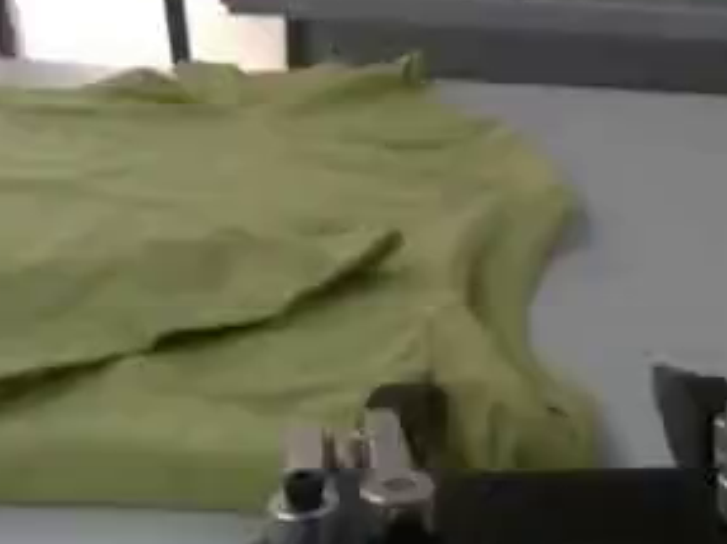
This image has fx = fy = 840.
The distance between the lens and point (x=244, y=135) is 44.1 cm.
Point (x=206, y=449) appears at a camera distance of 23.3 cm.
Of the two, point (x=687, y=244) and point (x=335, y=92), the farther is point (x=335, y=92).
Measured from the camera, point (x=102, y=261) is 30.6 cm away.
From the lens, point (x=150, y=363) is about 27.3 cm away.
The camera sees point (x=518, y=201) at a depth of 34.3 cm.
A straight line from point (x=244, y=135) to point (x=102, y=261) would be 15.3 cm long.
